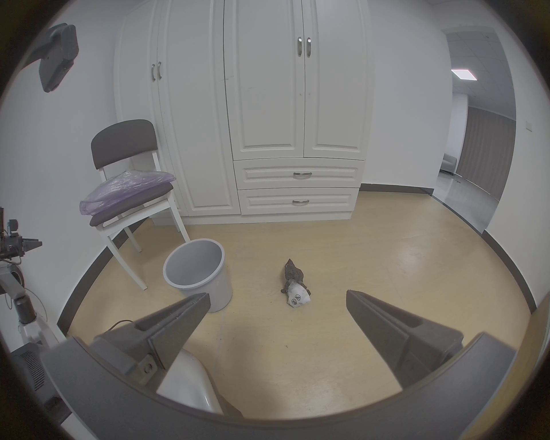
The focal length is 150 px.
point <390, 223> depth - 1006 millimeters
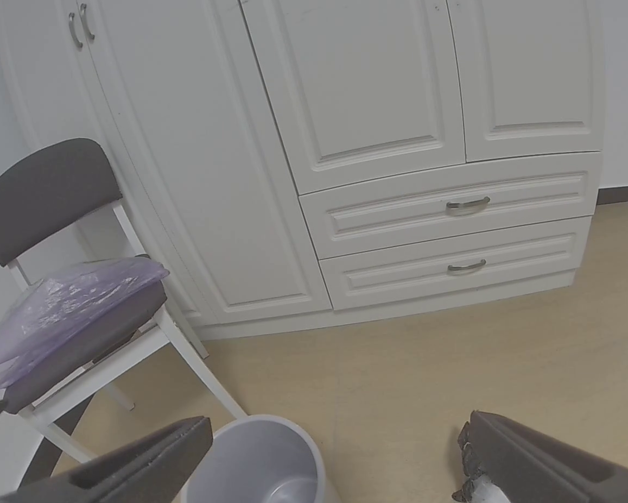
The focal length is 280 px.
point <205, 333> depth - 975 millimeters
